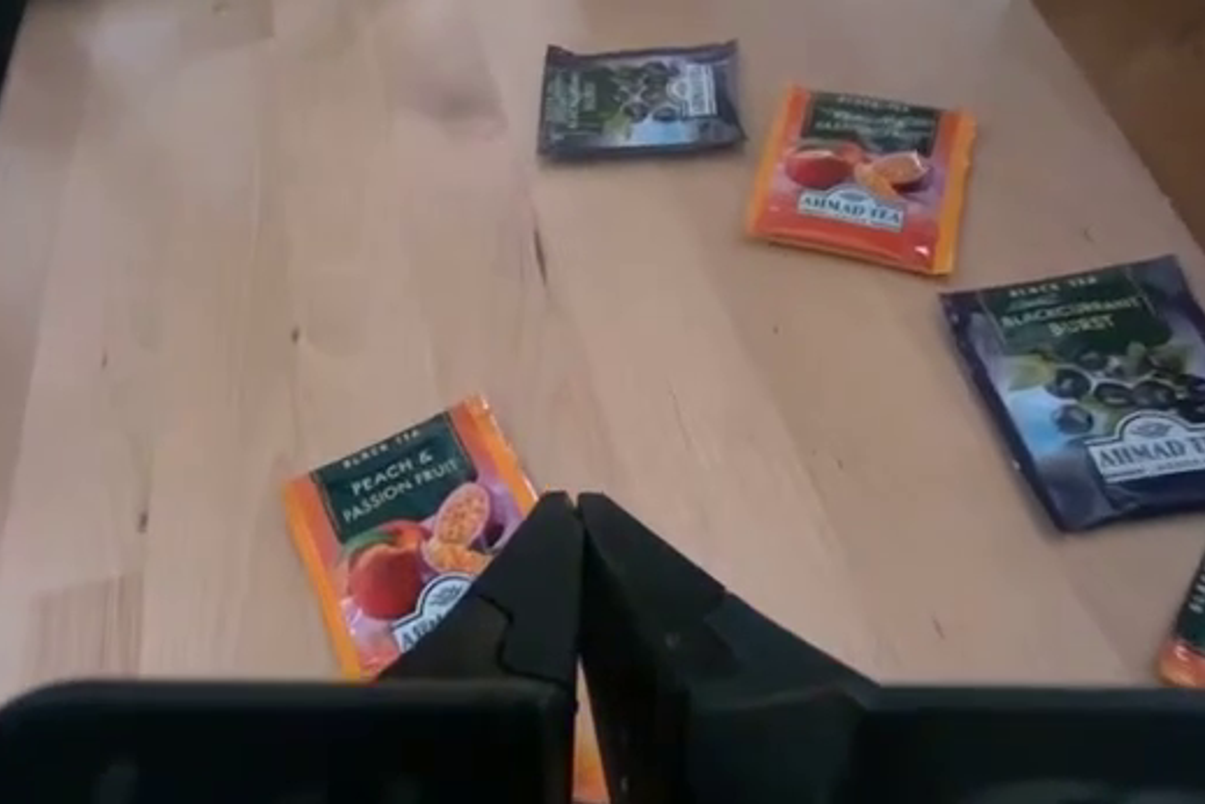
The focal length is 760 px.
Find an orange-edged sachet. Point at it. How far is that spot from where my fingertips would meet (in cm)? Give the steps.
Where the fingertips would meet: pixel (578, 542), depth: about 10.9 cm
Orange-edged sachet: pixel (867, 159), depth: about 25.7 cm
Forward = object depth - fingertip depth = 25.7 - 10.9 = 14.8 cm
Right of the fingertips: about 11.3 cm
Down from the fingertips: about -10.5 cm
Straight-line distance = sqrt(forward^2 + right^2 + down^2) = sqrt(14.8^2 + 11.3^2 + (-10.5)^2) = 21.4 cm
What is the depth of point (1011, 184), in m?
0.248
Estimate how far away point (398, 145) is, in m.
0.304
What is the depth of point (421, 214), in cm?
28.0
